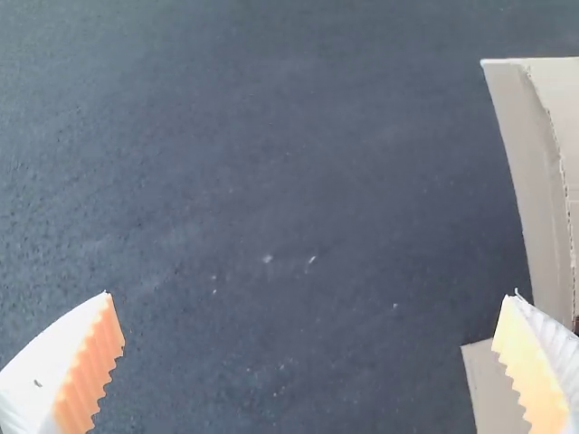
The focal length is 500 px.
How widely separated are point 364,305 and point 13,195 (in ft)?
0.82

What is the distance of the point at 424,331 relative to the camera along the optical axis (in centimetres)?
28.4

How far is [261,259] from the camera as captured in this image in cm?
29.1

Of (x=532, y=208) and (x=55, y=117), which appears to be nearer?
(x=532, y=208)

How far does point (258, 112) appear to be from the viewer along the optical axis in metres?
0.32

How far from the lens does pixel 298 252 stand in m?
0.29

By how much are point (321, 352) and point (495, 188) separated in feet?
0.51

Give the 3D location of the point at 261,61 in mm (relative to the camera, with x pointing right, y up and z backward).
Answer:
(-36, 115, -333)

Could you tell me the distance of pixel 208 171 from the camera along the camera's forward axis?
306 mm

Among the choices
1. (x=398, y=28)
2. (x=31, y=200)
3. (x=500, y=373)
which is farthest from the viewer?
(x=398, y=28)

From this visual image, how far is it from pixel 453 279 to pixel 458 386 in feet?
0.22

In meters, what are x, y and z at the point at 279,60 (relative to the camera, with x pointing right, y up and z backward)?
(-0.023, 0.117, -0.335)

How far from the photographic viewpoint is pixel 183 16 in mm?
344

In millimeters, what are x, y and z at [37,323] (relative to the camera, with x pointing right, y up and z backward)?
(-176, -62, -268)

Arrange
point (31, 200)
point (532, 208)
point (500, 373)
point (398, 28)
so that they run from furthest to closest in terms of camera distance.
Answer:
point (398, 28)
point (31, 200)
point (500, 373)
point (532, 208)

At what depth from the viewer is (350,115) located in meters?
0.32

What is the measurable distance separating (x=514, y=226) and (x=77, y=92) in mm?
324

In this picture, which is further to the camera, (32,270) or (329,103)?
(329,103)

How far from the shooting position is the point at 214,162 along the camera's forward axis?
30.8cm

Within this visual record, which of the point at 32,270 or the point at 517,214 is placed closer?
the point at 32,270

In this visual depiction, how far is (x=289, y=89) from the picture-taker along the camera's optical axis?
1.074 feet

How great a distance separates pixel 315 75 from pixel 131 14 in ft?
0.53

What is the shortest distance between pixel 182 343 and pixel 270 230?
0.09 meters
